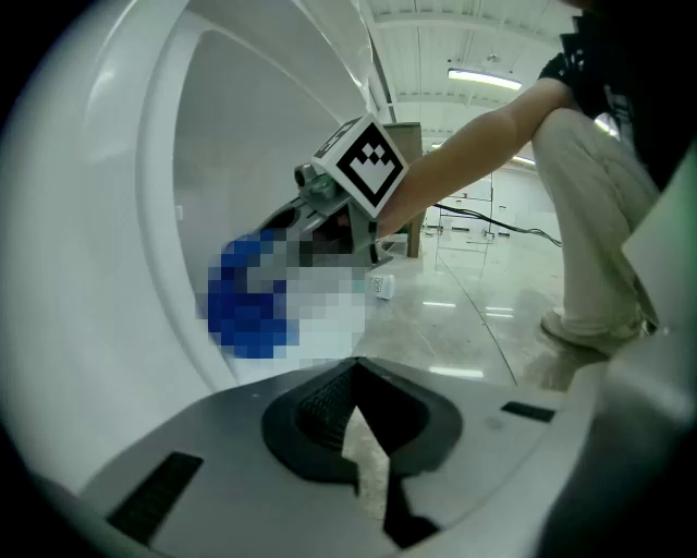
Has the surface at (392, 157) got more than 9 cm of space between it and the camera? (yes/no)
Yes.
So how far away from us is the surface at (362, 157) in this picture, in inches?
That's 4.3 in.
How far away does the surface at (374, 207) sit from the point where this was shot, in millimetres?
Looks like 133 mm.
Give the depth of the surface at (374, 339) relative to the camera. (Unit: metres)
0.287 m, roughly.
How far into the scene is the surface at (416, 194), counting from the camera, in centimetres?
It's about 17.0 cm away.
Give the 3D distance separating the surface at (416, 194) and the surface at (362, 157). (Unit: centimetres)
Straight line: 9.2 cm.
